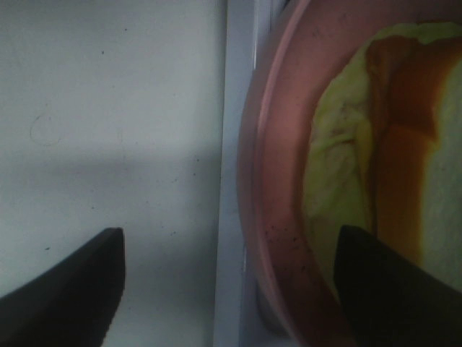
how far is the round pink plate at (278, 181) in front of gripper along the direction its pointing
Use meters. Something like 0.036 m.
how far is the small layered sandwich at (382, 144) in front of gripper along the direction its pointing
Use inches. About 1.7 in.
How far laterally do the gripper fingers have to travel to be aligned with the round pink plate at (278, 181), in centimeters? Around 2.1 cm right.
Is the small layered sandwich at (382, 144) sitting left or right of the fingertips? For the small layered sandwich at (382, 144), it's right.
